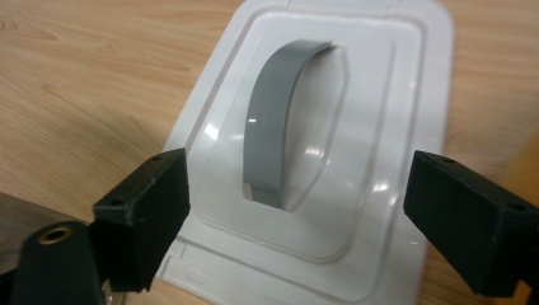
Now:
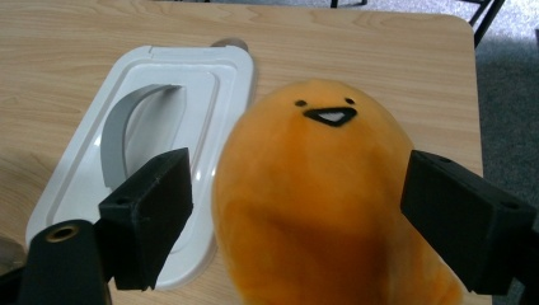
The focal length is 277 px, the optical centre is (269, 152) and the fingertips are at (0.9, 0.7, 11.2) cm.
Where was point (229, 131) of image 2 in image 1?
[424, 124]
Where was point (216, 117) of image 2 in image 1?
[395, 98]
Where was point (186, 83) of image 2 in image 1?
[345, 42]
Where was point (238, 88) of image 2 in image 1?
[430, 57]
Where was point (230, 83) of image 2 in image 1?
[412, 49]
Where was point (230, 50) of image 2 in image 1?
[409, 1]
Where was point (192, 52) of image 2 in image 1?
[348, 1]
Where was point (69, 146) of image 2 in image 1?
[182, 114]
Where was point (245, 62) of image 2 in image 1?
[438, 20]
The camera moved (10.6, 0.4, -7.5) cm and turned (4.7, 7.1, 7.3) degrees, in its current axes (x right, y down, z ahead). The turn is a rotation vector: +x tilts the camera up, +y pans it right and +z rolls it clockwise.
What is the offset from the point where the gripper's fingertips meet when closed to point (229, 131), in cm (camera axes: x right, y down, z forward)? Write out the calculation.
In image 1: (424, 124)
Lens distortion: small
With the camera's turn undone = (424, 124) rotated by (-4.7, -7.1, -7.3) degrees = (378, 132)
Parallax in x = 378 - 229 = 149 px
Pixels from centre = 378 - 269 = 109 px
Depth = (focal length · move right - pixels from centre · move ahead) / parallax = (277 · 10.6 - 109 · (-7.5)) / 149 = (2936.2 - (-817.5)) / 149 = 3753.7 / 149 = 25.2 cm
Right of the camera = (x - centre x) · depth / focal length = (229 - 269) · 25.2 / 277 = -3.6 cm
Down from the camera = (y - centre y) · depth / focal length = (131 - 152) · 25.2 / 277 = -1.9 cm
Offset = (right, down, depth) - fingertips = (-3.6, -1.9, 25.2) - (0.9, 0.7, 11.2) = (-4.5, -2.6, 14.0) cm
Would the fingertips close on that exact spot? no
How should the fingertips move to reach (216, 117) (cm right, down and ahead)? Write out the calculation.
In image 1: (395, 98)
Lens distortion: small
With the camera's turn undone = (395, 98) rotated by (-4.7, -7.1, -7.3) degrees = (348, 111)
Parallax in x = 348 - 216 = 132 px
Pixels from centre = 348 - 269 = 79 px
Depth = (focal length · move right - pixels from centre · move ahead) / parallax = (277 · 10.6 - 79 · (-7.5)) / 132 = (2936.2 - (-592.5)) / 132 = 3528.7 / 132 = 26.7 cm
Right of the camera = (x - centre x) · depth / focal length = (216 - 269) · 26.7 / 277 = -5.1 cm
Down from the camera = (y - centre y) · depth / focal length = (117 - 152) · 26.7 / 277 = -3.4 cm
Offset = (right, down, depth) - fingertips = (-5.1, -3.4, 26.7) - (0.9, 0.7, 11.2) = (-6.0, -4.1, 15.5) cm
Would the fingertips close on that exact spot? no
